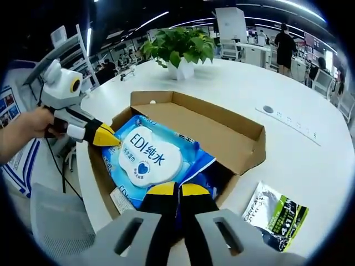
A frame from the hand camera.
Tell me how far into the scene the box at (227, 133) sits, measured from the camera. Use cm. 23.4 cm
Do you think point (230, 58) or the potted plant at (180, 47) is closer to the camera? the potted plant at (180, 47)
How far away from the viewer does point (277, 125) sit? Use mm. 250 mm
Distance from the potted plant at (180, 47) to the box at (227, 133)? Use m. 0.435 m
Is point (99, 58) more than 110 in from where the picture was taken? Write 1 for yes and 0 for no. 1
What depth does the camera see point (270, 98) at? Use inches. 13.4 in
